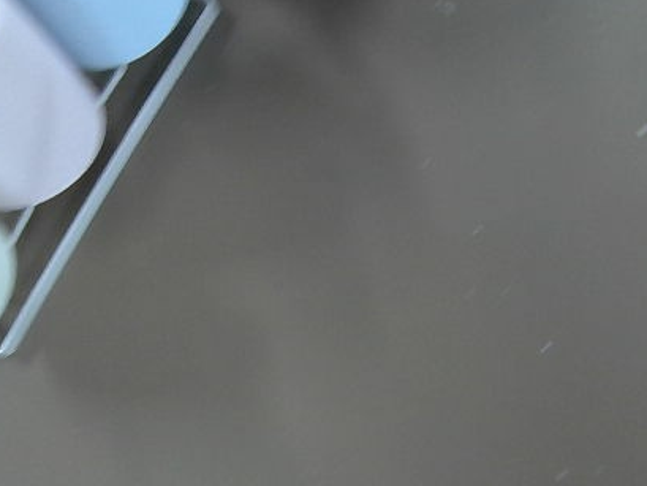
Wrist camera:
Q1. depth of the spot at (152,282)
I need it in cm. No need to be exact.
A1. ~39 cm.

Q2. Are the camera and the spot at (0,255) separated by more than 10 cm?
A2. Yes.

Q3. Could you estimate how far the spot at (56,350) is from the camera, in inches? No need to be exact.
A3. ~15 in.

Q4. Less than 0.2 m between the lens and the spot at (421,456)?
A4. No.

